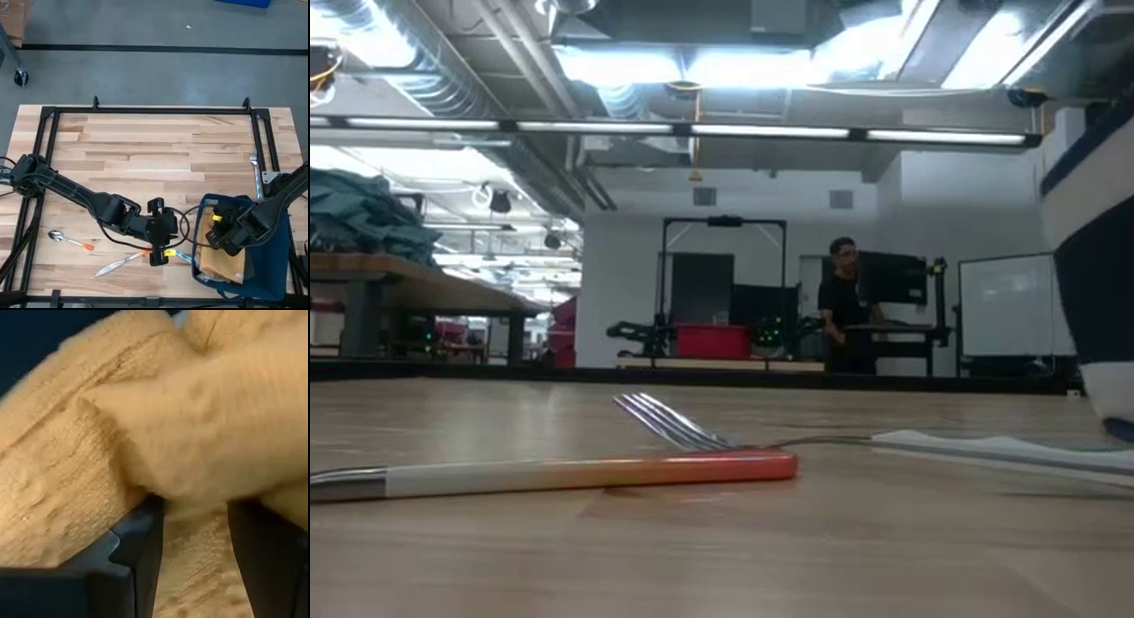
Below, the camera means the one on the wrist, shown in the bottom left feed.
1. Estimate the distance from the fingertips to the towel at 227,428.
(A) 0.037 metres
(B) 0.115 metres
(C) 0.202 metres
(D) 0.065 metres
A
